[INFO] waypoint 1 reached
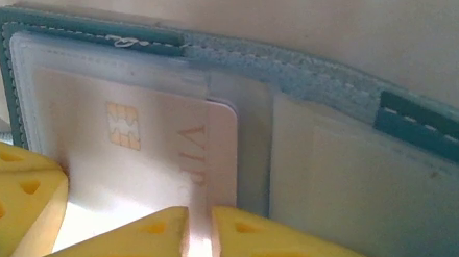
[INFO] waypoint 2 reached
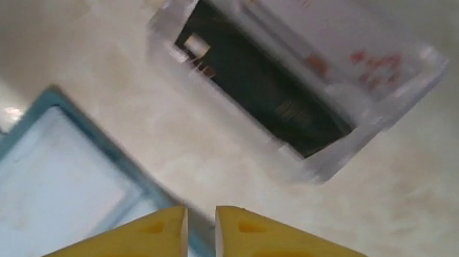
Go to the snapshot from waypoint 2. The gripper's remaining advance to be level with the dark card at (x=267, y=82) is 9.2 centimeters.
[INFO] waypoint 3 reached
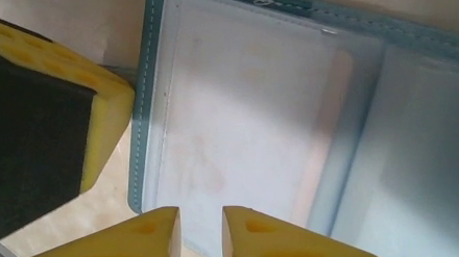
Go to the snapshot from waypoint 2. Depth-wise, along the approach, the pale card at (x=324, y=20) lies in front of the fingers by 8.9 centimeters.
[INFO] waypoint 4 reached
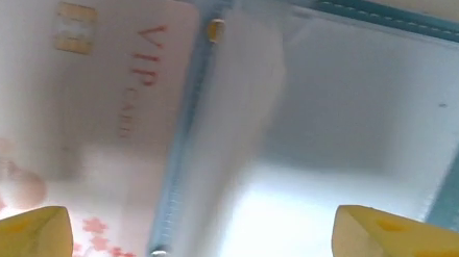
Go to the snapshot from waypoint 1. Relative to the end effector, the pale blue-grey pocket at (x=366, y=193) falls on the right.
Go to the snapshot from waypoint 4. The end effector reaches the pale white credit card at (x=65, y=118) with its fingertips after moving 3.4 centimeters to the left, 1.7 centimeters up and 1.9 centimeters forward.
